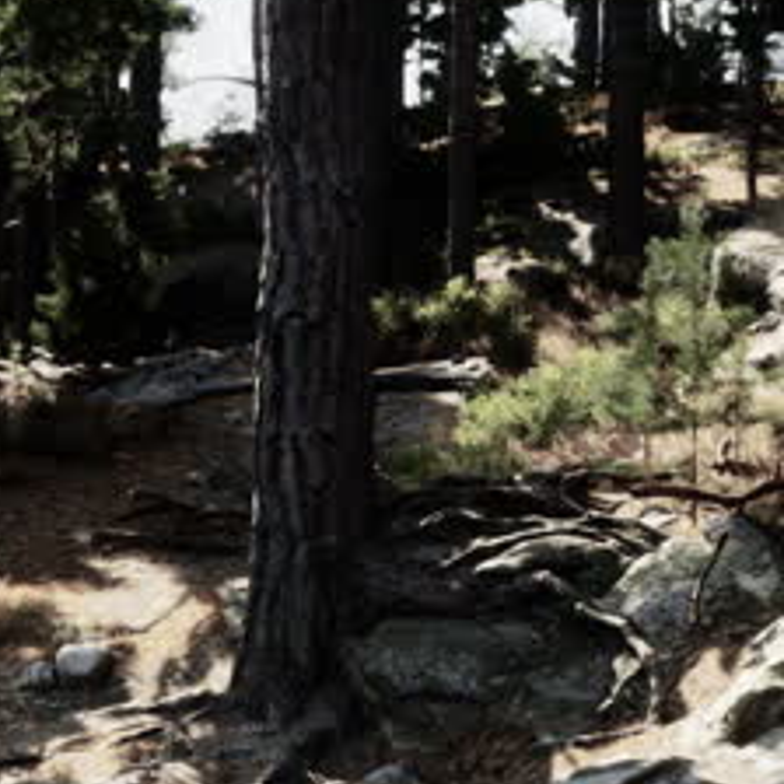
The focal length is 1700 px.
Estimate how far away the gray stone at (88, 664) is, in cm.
1007.0
